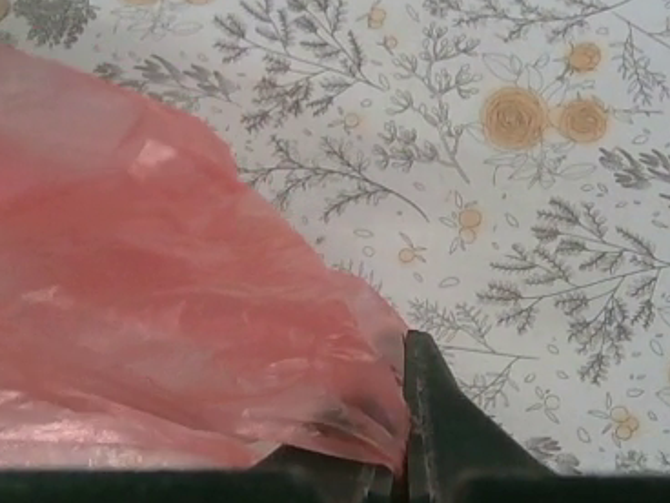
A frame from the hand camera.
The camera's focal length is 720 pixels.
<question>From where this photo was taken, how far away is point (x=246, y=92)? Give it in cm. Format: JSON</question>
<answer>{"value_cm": 45.5}</answer>
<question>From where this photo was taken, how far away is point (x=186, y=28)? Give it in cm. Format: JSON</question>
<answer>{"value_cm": 47.1}</answer>
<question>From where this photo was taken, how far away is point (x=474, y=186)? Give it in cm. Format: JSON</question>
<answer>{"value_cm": 41.4}</answer>
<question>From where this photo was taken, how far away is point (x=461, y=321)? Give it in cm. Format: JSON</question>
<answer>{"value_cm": 40.3}</answer>
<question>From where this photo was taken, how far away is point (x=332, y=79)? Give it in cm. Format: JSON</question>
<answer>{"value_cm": 44.4}</answer>
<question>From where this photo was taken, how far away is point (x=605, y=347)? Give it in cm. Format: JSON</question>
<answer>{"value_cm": 38.3}</answer>
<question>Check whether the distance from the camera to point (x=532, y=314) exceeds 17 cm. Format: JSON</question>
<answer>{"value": true}</answer>
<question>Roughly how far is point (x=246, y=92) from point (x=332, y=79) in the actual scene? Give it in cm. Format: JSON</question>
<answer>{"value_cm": 5.5}</answer>
